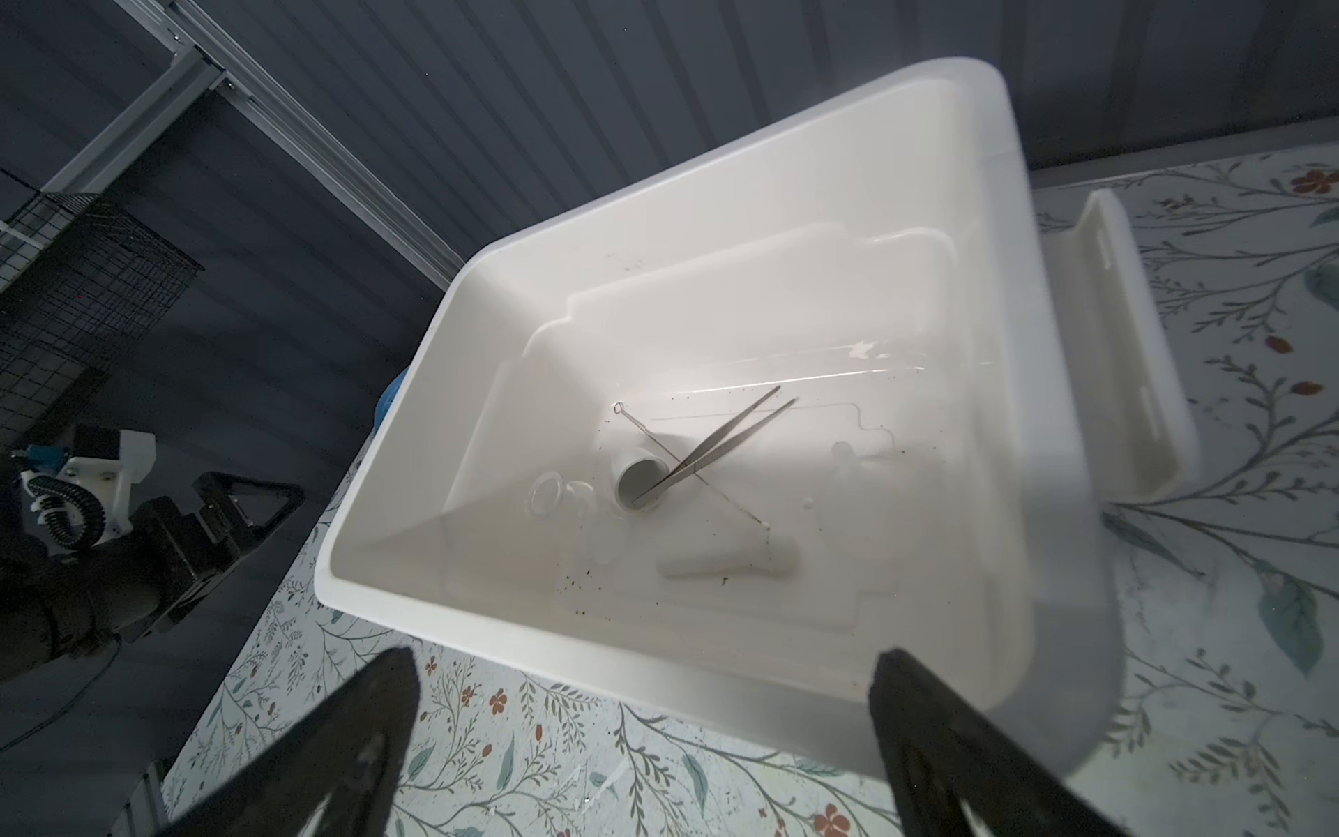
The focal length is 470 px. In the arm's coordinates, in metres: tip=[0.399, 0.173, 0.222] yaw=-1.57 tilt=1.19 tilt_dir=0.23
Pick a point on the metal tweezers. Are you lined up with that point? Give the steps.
Metal tweezers: at (718, 448)
Where the gripper would land if it went straight down: (713, 701)
Error right in the image ≈ -0.046 m
Error up in the image ≈ 0.182 m
Image right, in the arm's axes = (cos(yaw), sin(yaw)) = (cos(-1.57), sin(-1.57)) = (0.001, -1.000)
Image up, in the arm's axes = (-sin(yaw), cos(yaw)) = (1.000, 0.001)
Move = error right × image right + error up × image up = -0.046 × (0.001, -1.000) + 0.182 × (1.000, 0.001) = (0.182, 0.046) m
New position = tip + move = (0.399, 0.173) + (0.182, 0.046) = (0.581, 0.219) m
Length of the move = √(0.182² + 0.046²) = 0.188 m
Lined up (within 0.02 m)? 0.188 ≥ 0.02, so no
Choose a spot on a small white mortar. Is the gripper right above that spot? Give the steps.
Small white mortar: at (642, 482)
Where the gripper would land if it went straight down: (713, 701)
Error right in the image ≈ -0.100 m
Error up in the image ≈ 0.157 m
Image right, in the arm's axes = (cos(yaw), sin(yaw)) = (cos(-1.57), sin(-1.57)) = (0.001, -1.000)
Image up, in the arm's axes = (-sin(yaw), cos(yaw)) = (1.000, 0.001)
Move = error right × image right + error up × image up = -0.100 × (0.001, -1.000) + 0.157 × (1.000, 0.001) = (0.157, 0.100) m
New position = tip + move = (0.399, 0.173) + (0.157, 0.100) = (0.556, 0.273) m
Length of the move = √(0.157² + 0.100²) = 0.186 m
Lined up (within 0.02 m)? 0.186 ≥ 0.02, so no
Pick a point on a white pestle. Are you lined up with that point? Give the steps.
White pestle: at (724, 562)
Where the gripper would land if it went straight down: (713, 701)
Error right in the image ≈ -0.053 m (as if seen from straight overhead; perspective puts the point's pixel right of the landing spot)
Error up in the image ≈ 0.100 m
Image right, in the arm's axes = (cos(yaw), sin(yaw)) = (cos(-1.57), sin(-1.57)) = (0.001, -1.000)
Image up, in the arm's axes = (-sin(yaw), cos(yaw)) = (1.000, 0.001)
Move = error right × image right + error up × image up = -0.053 × (0.001, -1.000) + 0.100 × (1.000, 0.001) = (0.100, 0.053) m
New position = tip + move = (0.399, 0.173) + (0.100, 0.053) = (0.499, 0.226) m
Length of the move = √(0.100² + 0.053²) = 0.113 m
Lined up (within 0.02 m)? 0.113 ≥ 0.02, so no
